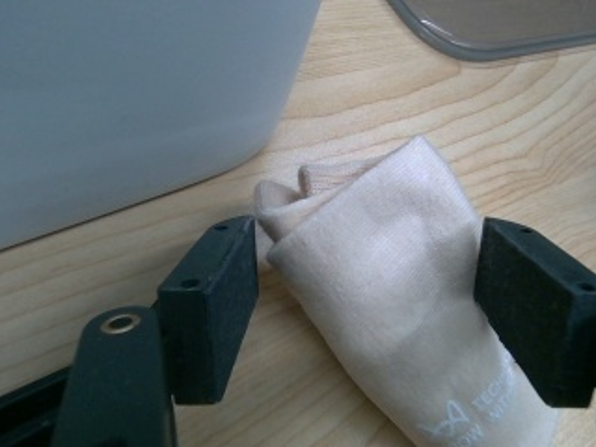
I need to know: is point (308, 421) nearer the camera than the cloth at pixel (390, 280) is?
No.
Figure out the depth difference between point (390, 51) and the closer point (451, 332)
Use cm. Tell me briefly.
Approximately 10.6 centimeters.
Quick one: point (583, 161) nearer the lens than point (166, 341)?
No.
How far does point (438, 213) lie from the point of view of this shot, in cm? Tell me briefly.
The depth is 8.9 centimeters.
So how far away from us is point (339, 304) in this picture, in cm? Tell me briefly.
I'd estimate 8.6 centimeters.
how far between point (438, 213) and the cloth at pixel (390, 280)
Use cm. Tell me briefly.
approx 1.9 centimeters
